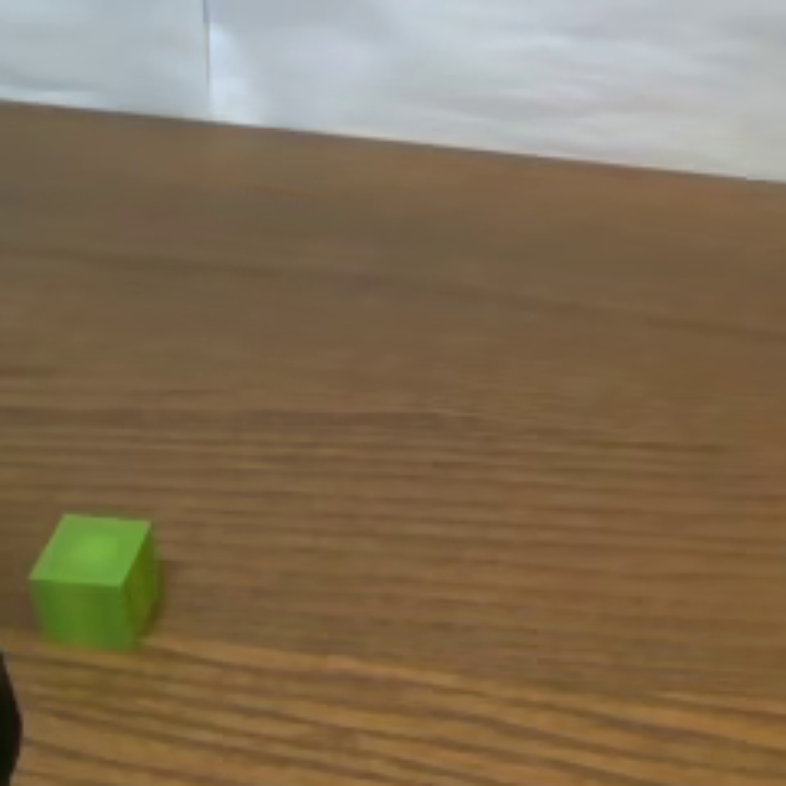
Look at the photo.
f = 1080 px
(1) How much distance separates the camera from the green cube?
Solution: 30.3 cm or so.
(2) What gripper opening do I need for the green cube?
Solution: I'd put it at 3.5 cm.
